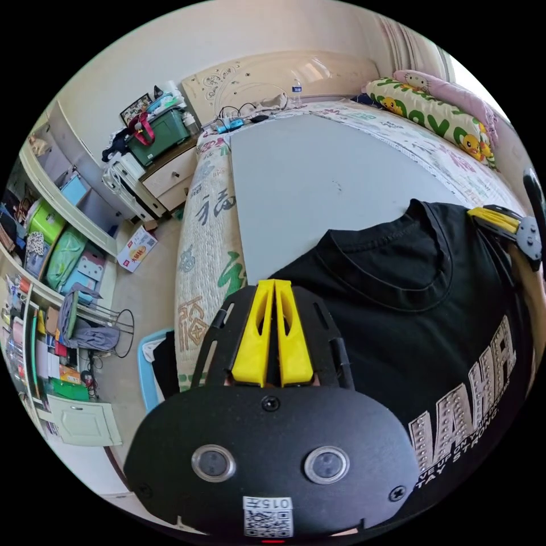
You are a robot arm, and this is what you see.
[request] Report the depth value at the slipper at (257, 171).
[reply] can't see any slipper
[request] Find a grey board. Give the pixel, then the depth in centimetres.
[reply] (318, 177), 27.0 cm
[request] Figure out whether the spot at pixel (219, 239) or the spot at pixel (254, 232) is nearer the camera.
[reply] the spot at pixel (254, 232)
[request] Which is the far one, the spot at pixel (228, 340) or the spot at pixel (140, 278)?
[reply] the spot at pixel (140, 278)
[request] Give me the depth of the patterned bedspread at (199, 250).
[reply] approximately 28.4 cm
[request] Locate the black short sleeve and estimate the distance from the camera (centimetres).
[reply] (414, 307), 12.6 cm
